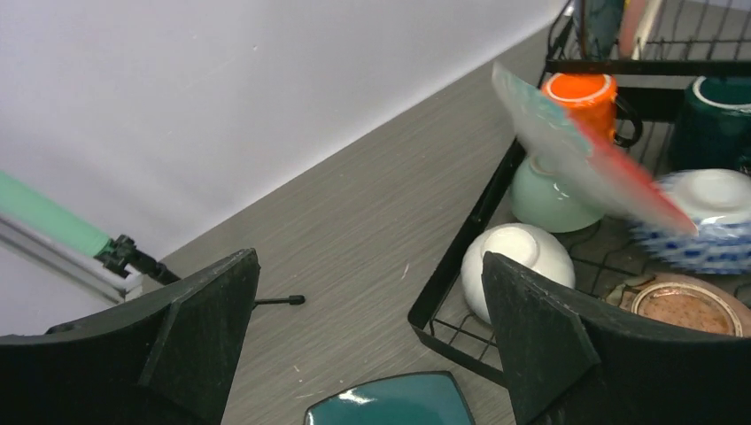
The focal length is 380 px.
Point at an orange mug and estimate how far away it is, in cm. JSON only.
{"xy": [583, 92], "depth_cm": 45.0}
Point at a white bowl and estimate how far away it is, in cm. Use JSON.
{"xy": [520, 241], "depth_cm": 37.8}
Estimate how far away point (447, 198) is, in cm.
57.1
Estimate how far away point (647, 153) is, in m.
0.485
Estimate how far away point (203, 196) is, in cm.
71.3
